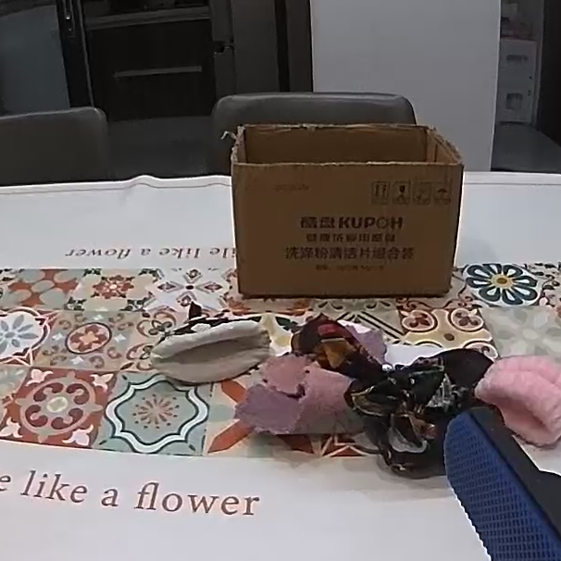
**Does the right side of the frame lie nearer to the dark patterned scrunchie than the left side does?**
yes

**Listing the cream pouch and the dark patterned scrunchie by position from left to right, someone accidentally reversed the order. Which ended up first, the dark patterned scrunchie or the cream pouch?**
the dark patterned scrunchie

